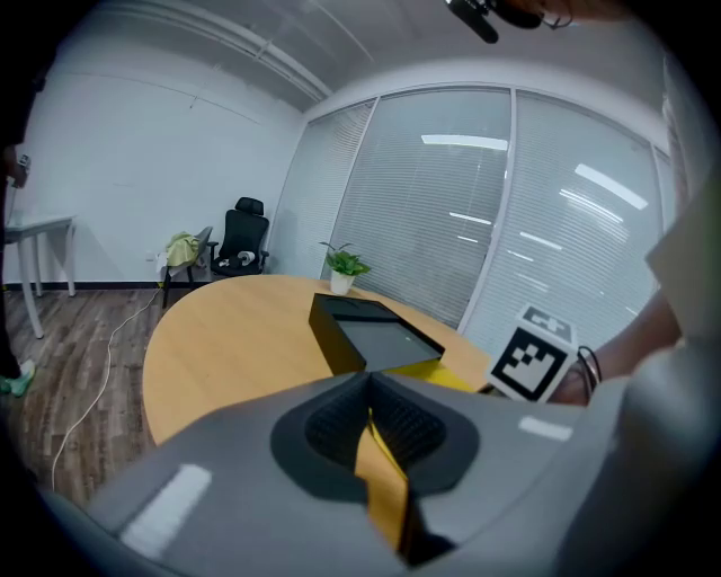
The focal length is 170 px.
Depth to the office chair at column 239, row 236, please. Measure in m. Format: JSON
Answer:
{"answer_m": 1.649}
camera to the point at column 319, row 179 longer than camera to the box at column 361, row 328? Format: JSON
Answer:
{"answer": true}
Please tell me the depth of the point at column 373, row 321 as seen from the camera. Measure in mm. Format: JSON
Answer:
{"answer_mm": 377}
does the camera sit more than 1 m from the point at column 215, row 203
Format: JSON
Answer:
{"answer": true}
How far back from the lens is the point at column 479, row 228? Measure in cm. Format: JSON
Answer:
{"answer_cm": 74.4}
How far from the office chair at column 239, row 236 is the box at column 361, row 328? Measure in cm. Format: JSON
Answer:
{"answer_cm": 203.9}
